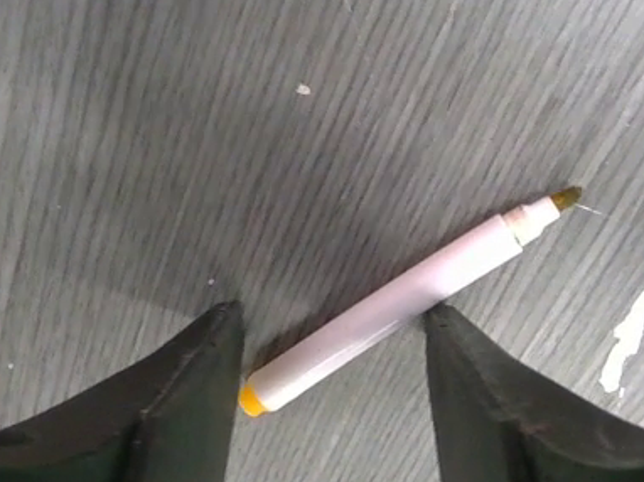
From the look of it, point (177, 46) is 127 millimeters from the camera.
Looking through the camera, point (103, 383) is about 98 millimeters away.
Of point (567, 450) and point (174, 361), the one with the larger depth is point (174, 361).
In this image, the depth of point (263, 103) is roughly 131 millimeters.
The estimated distance from point (174, 361) to point (263, 103) is 54 millimeters.
From the lens, point (324, 17) is about 124 millimeters away.
The photo places point (228, 223) at a depth of 142 millimeters.
